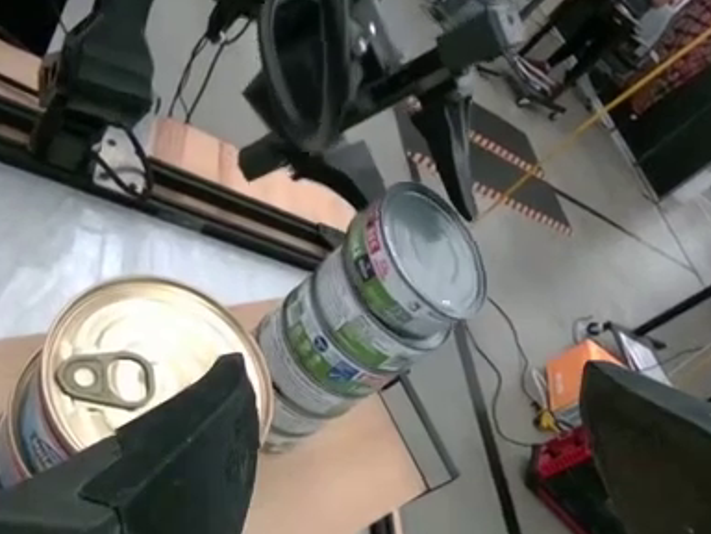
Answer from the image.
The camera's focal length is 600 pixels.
Question: Can you tell how far the point at x=141, y=256 is from the camera? [inches] A rough figure will do.
Answer: It's roughly 25 in from the lens.

Question: How far is the point at x=397, y=414 from me, looking through this camera? [inches] A rough figure will do.
Answer: Looks like 21 in.

Question: Is the point at x=54, y=444 or is the point at x=456, y=386 the farther one from the camera?
Answer: It's the point at x=456, y=386.

Question: Is the point at x=595, y=158 less than 480 in away from where the picture was taken? Yes or no?
Answer: yes

Question: Where along the depth axis is the point at x=404, y=486, counting from the camera? [inches] A rough figure will do.
Answer: I'd say 19 in.

Question: How far is the point at x=456, y=386 from the point at x=132, y=518? [inches] A rough figure will do.
Answer: The distance is about 90 in.

